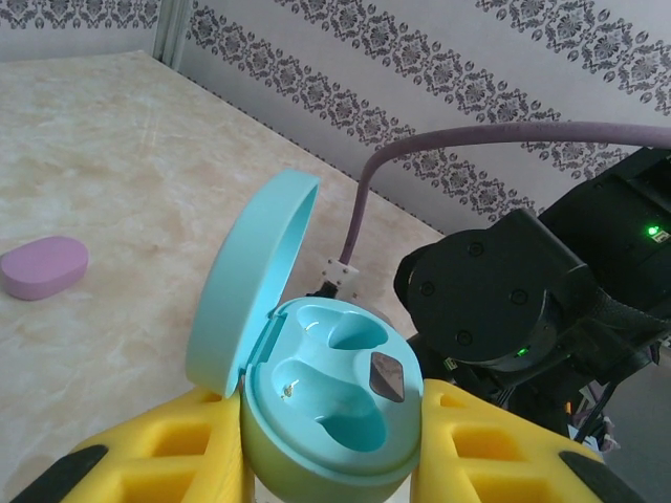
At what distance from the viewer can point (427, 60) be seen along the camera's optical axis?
2.149ft

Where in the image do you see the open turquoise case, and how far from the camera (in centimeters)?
[253,272], 7.1 centimeters

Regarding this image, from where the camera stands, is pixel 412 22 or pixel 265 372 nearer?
pixel 265 372

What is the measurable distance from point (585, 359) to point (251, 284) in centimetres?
45.4

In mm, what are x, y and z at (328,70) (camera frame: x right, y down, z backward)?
(0, -320, -715)

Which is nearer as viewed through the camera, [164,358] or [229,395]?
[229,395]

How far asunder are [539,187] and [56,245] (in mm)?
681

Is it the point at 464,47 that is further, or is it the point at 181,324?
the point at 464,47

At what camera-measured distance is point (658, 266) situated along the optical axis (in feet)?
0.644

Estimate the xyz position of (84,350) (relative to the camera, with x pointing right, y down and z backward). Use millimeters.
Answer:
(-178, 70, -298)

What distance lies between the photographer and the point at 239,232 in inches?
2.91

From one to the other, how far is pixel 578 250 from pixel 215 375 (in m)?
0.216

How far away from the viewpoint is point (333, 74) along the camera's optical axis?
0.715 metres

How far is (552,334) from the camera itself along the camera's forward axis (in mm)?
188

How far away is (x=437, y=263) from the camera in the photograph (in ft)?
0.607

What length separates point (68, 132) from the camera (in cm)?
47.5

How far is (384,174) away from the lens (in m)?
0.764

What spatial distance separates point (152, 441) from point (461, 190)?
728mm
